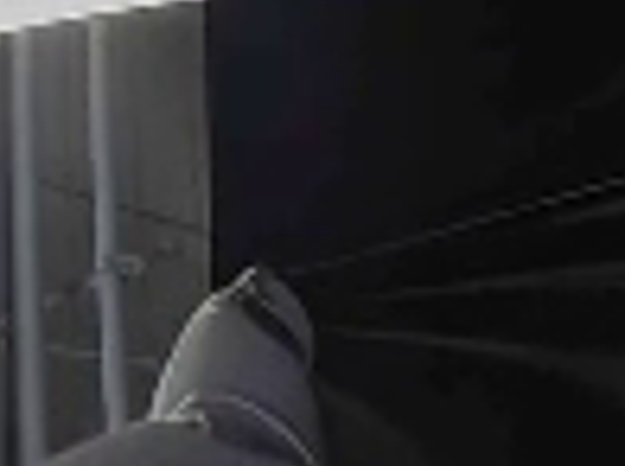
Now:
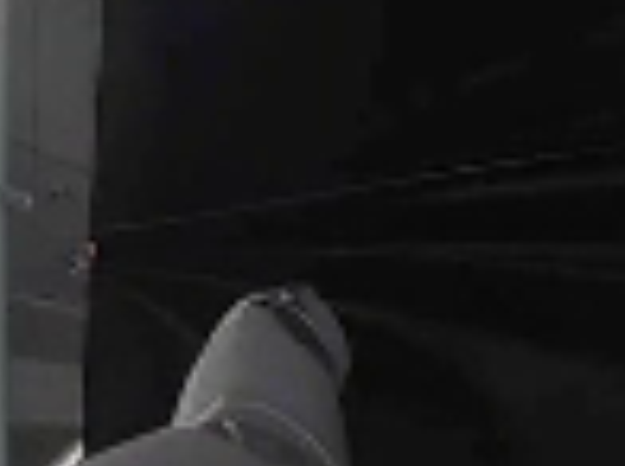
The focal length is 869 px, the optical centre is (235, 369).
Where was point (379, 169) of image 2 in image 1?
[512, 197]
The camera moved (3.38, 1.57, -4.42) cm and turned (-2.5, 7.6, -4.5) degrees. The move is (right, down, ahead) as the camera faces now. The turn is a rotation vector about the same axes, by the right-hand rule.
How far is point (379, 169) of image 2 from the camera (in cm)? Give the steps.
In image 1: (512, 197)
Lens distortion: too large to triangulate
Depth by eye ≈ 123.1 cm
